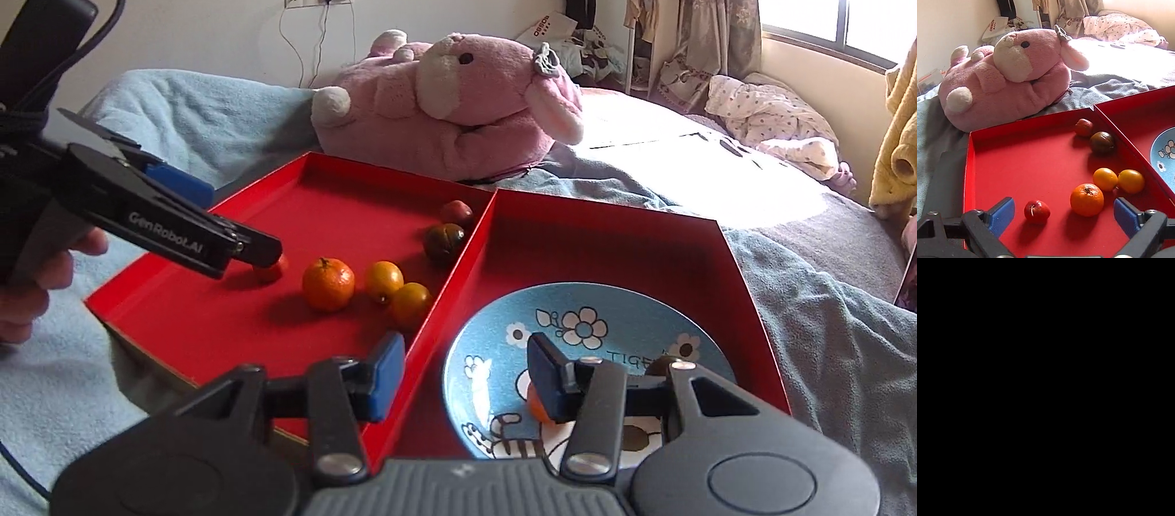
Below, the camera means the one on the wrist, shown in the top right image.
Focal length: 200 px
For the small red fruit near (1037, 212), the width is 1.2 inches.
